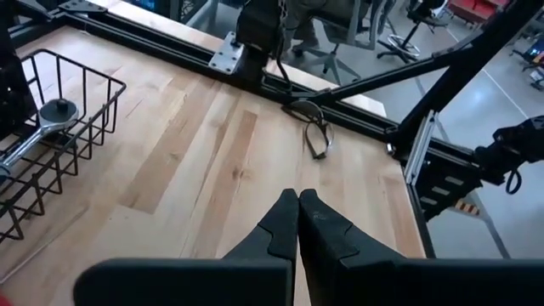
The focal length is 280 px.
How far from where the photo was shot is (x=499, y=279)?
1.41 inches

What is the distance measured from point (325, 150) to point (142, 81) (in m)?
0.355

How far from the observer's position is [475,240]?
1789 mm

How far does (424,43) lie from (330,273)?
191.40 inches

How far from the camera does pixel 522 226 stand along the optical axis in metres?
2.078

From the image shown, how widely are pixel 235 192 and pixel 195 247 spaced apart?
9.8 cm

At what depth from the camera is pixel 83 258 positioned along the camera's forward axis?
0.278 metres

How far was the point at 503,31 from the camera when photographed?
1.398 feet

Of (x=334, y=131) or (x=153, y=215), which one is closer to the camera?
(x=153, y=215)

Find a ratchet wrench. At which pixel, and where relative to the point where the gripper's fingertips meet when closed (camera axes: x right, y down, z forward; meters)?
(38,131), offset (-0.285, -0.047, 0.209)

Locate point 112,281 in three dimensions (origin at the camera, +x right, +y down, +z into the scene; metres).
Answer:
(-0.021, 0.016, 0.035)

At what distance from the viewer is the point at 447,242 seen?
1681 mm

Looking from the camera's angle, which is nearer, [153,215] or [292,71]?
[153,215]

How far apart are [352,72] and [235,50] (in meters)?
2.383

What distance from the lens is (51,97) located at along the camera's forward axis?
400 millimetres

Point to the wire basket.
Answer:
(59,161)

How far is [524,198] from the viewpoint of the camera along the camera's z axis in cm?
236.7

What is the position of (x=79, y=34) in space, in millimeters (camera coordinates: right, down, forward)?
(-370, -231, 519)

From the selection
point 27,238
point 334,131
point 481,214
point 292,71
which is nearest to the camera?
point 27,238
